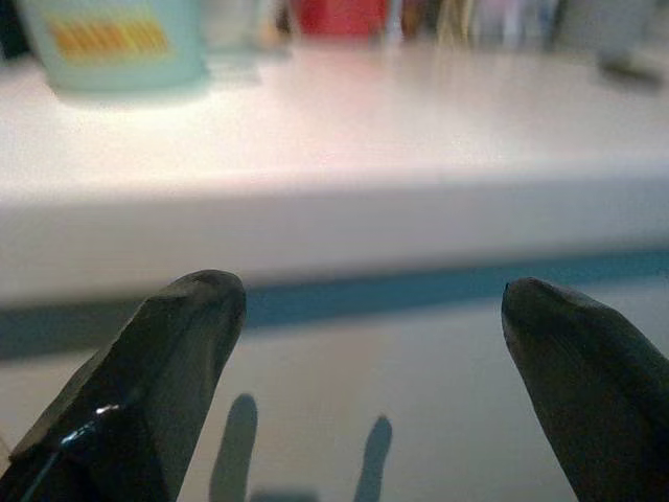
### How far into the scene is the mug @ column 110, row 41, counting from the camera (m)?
0.194

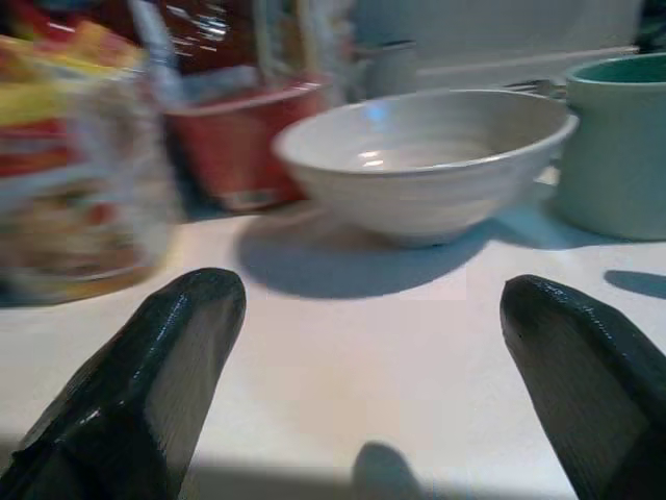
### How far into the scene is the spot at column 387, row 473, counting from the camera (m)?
0.136

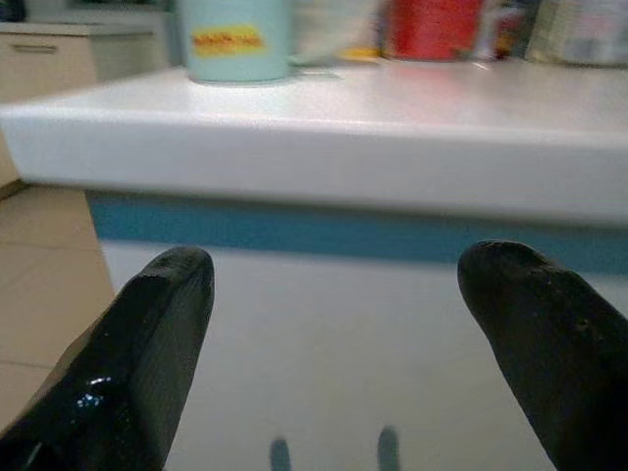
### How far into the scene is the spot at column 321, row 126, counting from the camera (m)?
0.162

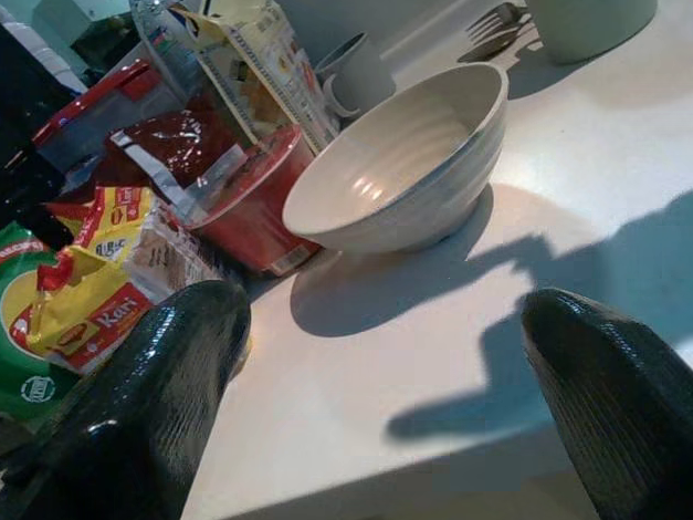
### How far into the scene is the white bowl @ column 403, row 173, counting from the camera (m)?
0.351

